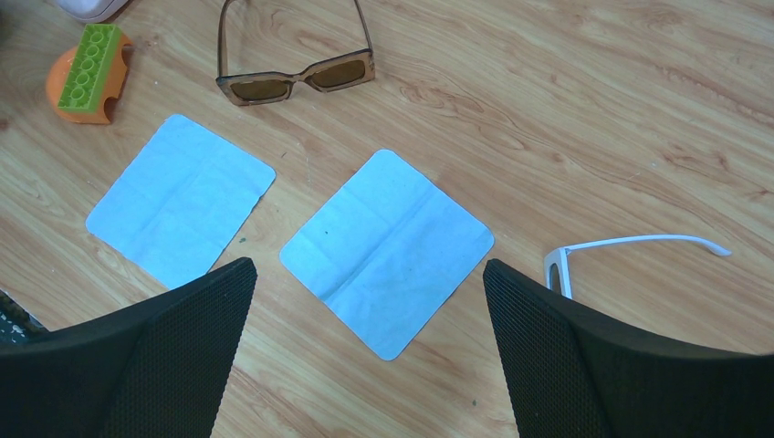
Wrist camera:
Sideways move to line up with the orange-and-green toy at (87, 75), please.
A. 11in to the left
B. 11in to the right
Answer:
A. 11in to the left
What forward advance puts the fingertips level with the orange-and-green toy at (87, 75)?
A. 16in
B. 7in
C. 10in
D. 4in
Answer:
C. 10in
